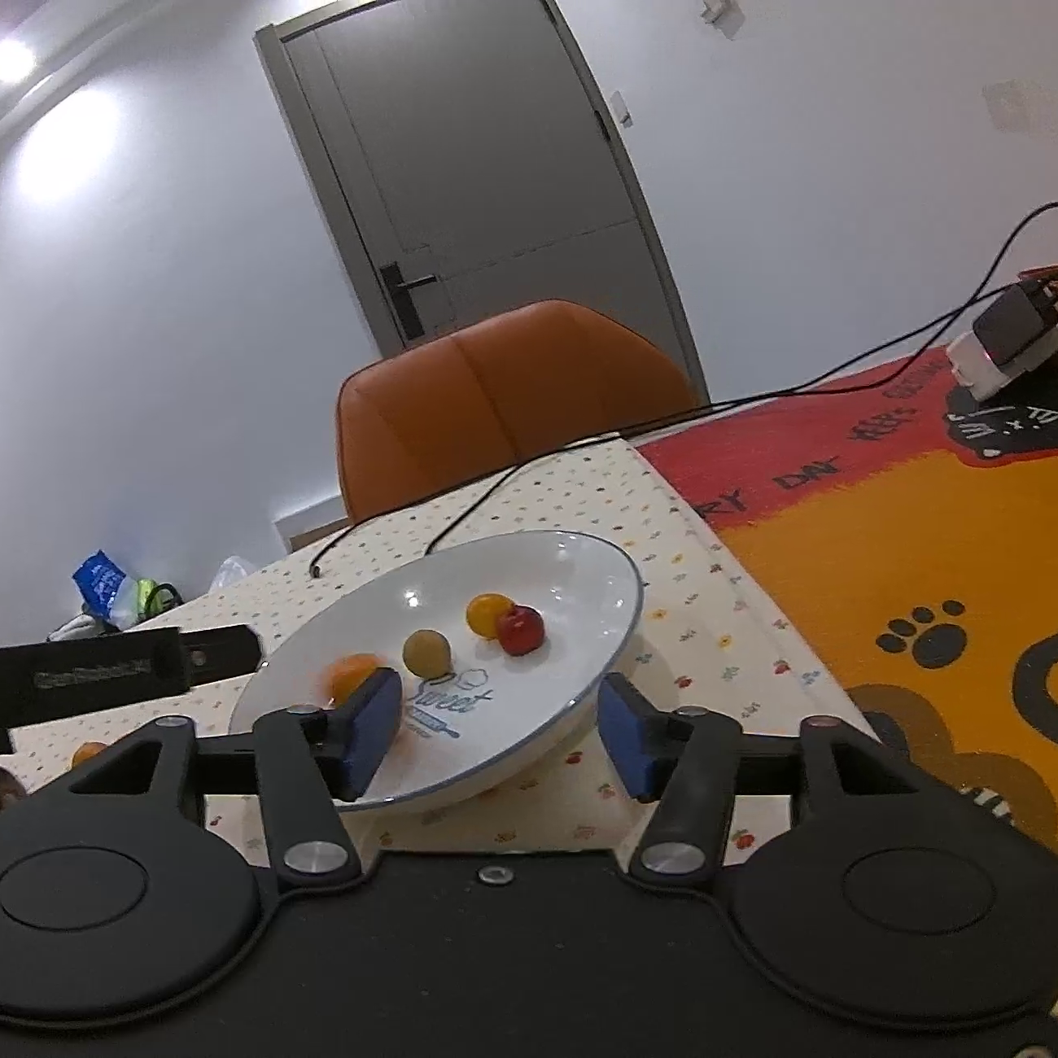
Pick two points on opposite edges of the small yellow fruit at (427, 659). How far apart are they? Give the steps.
Physical span ≈ 2.6 cm
Edges: (427, 629), (427, 679)
Span in the image = 679 − 629 = 50 px
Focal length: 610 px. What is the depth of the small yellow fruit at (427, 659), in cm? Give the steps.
Depth = focal length × physical span ÷ span in the image = 610 × 2.6 ÷ 50 = 31.7 cm
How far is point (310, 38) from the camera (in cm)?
134.4
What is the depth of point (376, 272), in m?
1.635
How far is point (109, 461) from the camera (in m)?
1.781
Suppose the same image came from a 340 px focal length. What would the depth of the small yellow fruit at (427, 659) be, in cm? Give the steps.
Depth = focal length × physical span ÷ span in the image = 340 × 2.6 ÷ 50 = 17.7 cm
